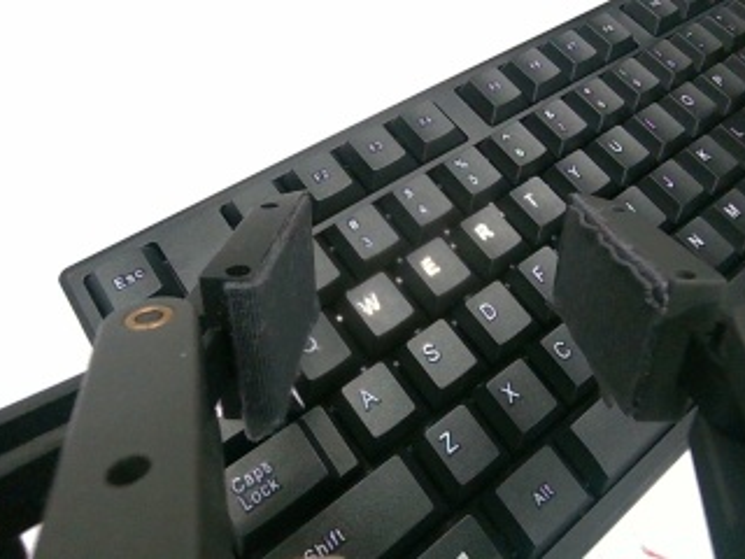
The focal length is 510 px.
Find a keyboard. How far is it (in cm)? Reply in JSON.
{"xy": [452, 453], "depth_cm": 11.4}
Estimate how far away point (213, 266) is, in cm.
7.8
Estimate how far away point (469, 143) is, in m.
0.159
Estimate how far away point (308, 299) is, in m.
0.100
